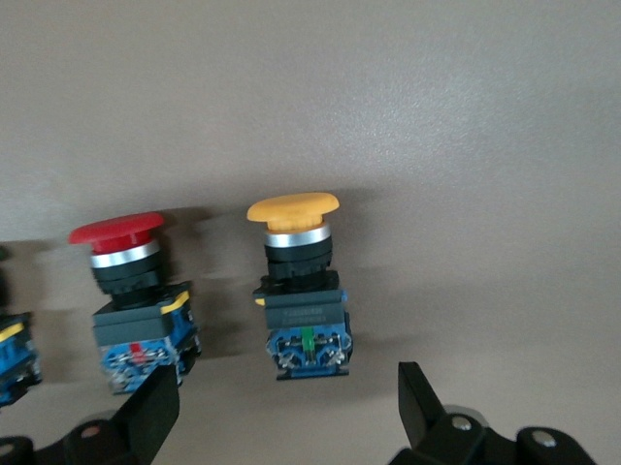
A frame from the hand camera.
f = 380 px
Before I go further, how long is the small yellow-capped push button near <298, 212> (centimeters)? Around 3.7 centimetres.
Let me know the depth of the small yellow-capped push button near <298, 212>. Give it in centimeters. Around 15.4 centimetres.
